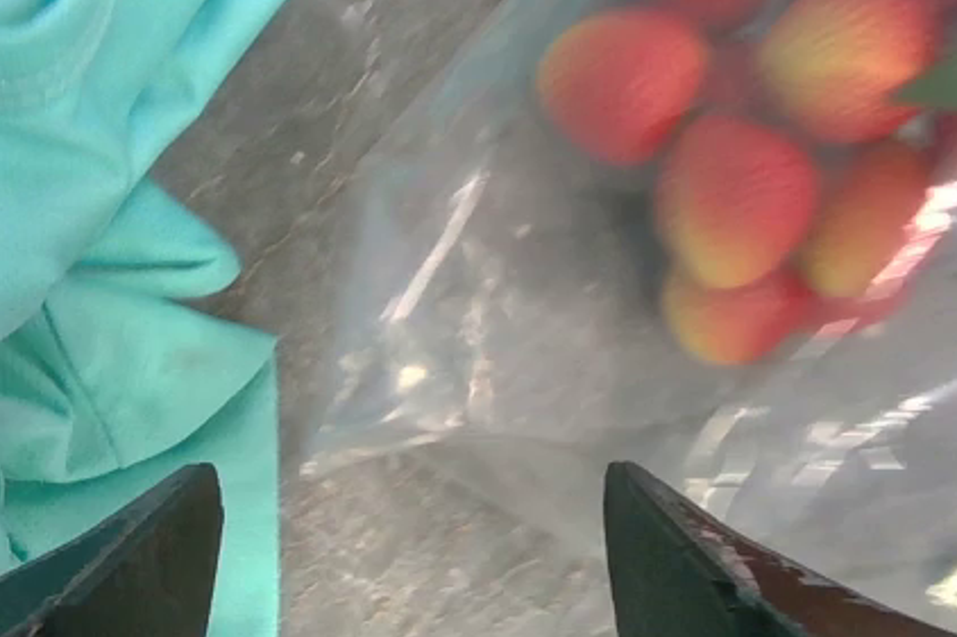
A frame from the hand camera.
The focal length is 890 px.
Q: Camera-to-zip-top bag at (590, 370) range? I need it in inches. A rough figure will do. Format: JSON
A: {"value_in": 10}
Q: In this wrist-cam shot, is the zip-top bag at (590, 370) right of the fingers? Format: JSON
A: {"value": true}
